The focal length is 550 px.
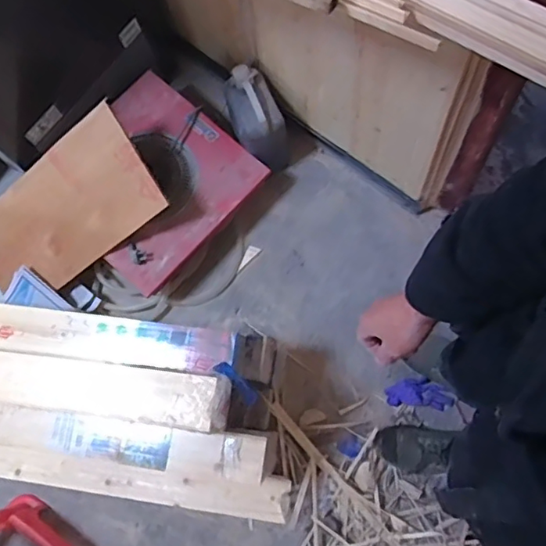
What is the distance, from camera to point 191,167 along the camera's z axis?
150.0 centimetres

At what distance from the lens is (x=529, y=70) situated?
2.232 ft

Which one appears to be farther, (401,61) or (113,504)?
(113,504)

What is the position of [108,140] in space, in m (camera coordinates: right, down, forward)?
(-0.401, -0.323, 1.338)

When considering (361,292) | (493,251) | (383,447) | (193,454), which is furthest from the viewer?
(361,292)

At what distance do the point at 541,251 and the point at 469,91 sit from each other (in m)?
0.659

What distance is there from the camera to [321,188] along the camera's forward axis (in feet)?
5.313

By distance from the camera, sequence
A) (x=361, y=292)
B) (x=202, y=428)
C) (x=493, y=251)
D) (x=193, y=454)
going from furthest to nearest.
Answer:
(x=361, y=292)
(x=193, y=454)
(x=202, y=428)
(x=493, y=251)

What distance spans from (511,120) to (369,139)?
19.59 inches

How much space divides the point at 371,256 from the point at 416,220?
0.162 meters

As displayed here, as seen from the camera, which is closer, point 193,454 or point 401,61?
point 401,61

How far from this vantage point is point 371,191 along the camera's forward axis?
1596 millimetres

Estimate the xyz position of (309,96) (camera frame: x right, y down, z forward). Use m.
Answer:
(0.093, -0.450, 1.403)

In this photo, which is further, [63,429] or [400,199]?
[400,199]

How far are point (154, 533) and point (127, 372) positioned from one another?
58.6cm

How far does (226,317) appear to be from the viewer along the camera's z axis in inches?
60.30

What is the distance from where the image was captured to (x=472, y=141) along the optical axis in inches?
45.83

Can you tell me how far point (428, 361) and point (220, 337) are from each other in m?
0.568

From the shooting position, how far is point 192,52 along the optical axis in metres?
1.702

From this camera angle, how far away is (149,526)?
4.668ft

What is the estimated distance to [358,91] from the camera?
1212 millimetres

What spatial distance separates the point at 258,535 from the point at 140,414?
552 mm

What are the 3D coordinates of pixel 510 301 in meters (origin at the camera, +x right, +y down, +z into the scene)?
(0.227, 0.027, 0.526)
